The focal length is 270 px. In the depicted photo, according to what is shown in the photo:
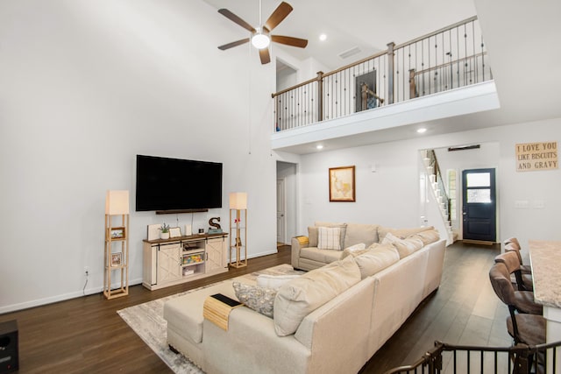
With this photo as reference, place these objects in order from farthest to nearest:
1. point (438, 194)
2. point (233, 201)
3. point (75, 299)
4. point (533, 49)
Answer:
point (438, 194) → point (233, 201) → point (75, 299) → point (533, 49)

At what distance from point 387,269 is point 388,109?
3.03 metres

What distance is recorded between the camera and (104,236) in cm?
394

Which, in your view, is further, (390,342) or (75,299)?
(75,299)

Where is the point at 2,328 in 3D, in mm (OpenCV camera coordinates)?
(-2258, 1145, 2168)

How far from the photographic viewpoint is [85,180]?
12.4ft

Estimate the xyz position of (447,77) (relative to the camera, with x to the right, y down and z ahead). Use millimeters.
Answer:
(4284, -2811, 6855)

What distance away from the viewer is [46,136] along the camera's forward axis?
348 cm

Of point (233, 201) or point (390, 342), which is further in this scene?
point (233, 201)

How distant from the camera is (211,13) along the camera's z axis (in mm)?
5312

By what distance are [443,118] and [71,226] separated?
556 cm

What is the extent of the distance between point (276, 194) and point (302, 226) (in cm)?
111

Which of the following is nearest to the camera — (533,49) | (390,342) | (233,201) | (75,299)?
(533,49)

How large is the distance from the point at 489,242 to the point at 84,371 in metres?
9.32

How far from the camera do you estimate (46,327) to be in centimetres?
288

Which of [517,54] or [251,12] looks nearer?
[517,54]

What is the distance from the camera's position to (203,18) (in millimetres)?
5191

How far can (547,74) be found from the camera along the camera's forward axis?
249 centimetres

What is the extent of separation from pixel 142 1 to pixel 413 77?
216 inches

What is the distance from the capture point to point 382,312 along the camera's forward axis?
7.50 ft

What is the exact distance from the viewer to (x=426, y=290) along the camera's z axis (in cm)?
346

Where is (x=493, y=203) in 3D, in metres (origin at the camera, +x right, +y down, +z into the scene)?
(6.09, 0.47, 7.62)

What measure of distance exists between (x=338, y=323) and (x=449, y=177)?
855 centimetres
